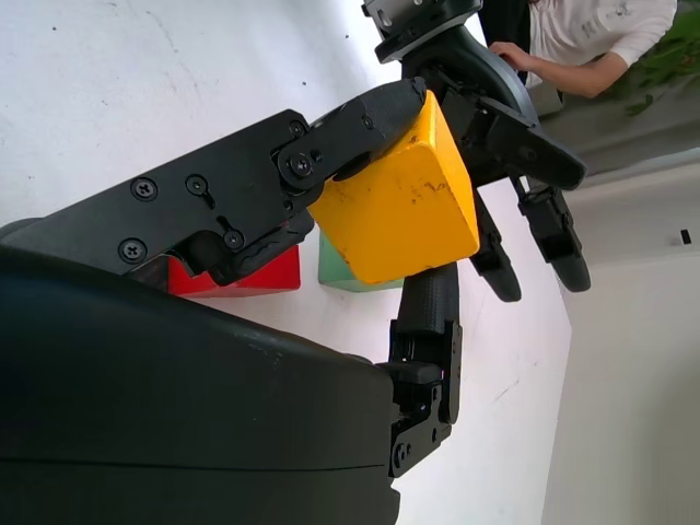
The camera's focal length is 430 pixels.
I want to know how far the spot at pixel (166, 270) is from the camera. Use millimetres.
212 millimetres

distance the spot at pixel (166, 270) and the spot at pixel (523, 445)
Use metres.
0.544 metres

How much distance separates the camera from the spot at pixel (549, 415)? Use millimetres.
697 millimetres

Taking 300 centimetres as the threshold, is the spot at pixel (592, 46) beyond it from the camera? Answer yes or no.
no

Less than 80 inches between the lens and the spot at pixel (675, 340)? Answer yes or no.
yes

